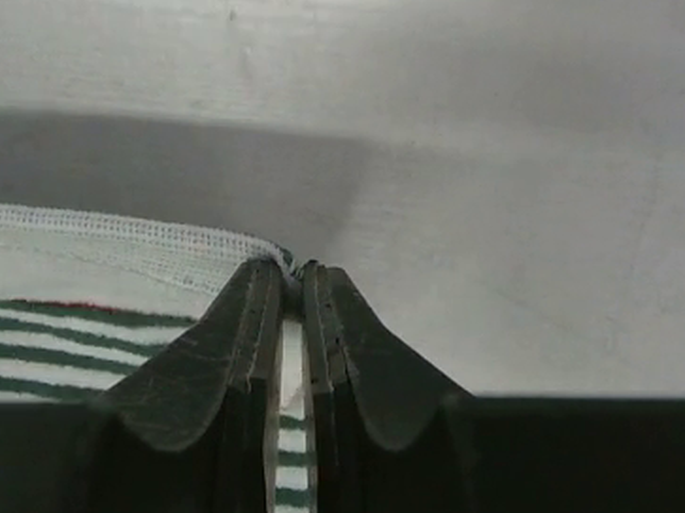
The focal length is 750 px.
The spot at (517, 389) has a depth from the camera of 25.5 cm.
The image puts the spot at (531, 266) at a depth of 23.6 cm.
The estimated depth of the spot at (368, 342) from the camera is 9.9 cm.
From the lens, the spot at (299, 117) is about 22.2 cm away.
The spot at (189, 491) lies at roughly 4.6 cm from the camera.
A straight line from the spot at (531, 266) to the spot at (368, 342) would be 14.8 cm long.
